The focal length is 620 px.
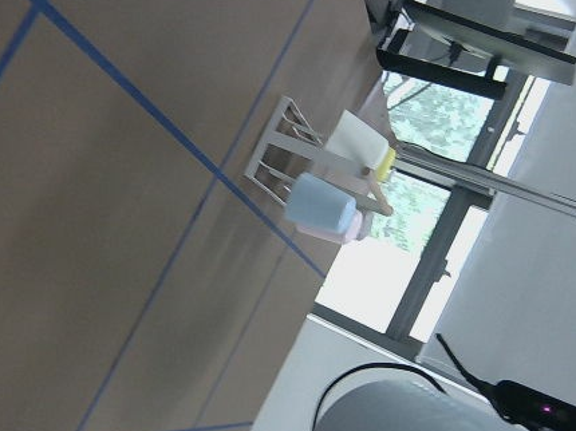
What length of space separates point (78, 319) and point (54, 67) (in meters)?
0.290

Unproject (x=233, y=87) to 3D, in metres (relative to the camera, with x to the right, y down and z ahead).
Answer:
(-0.068, -0.161, 0.786)

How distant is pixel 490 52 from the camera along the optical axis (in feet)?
4.175

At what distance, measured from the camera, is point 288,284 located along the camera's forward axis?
4.296ft

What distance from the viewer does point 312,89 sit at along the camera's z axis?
1.015 m

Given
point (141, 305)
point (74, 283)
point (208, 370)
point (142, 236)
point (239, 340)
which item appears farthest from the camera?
point (239, 340)

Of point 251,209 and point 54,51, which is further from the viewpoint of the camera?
point 251,209

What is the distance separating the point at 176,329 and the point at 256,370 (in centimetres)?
47.0

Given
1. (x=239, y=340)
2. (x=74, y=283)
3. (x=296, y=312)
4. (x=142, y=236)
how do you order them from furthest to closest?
(x=296, y=312) → (x=239, y=340) → (x=142, y=236) → (x=74, y=283)

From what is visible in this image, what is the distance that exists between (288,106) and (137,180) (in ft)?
1.168

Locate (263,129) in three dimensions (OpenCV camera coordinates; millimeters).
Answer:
(-36, -126, 909)

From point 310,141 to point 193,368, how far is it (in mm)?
428

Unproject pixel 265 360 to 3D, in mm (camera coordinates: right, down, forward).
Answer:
(-49, 323, 1377)

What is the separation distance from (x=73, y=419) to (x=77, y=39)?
0.462 m

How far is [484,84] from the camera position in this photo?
1.345 metres

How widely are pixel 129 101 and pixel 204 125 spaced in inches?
6.07

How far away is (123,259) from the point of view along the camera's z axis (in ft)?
2.332

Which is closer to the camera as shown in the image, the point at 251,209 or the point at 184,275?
the point at 184,275

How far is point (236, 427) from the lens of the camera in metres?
1.376

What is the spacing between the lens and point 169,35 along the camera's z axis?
0.630m

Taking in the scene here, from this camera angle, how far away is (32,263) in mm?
574

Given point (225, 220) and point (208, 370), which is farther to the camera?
point (208, 370)

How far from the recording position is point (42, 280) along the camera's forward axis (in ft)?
1.950
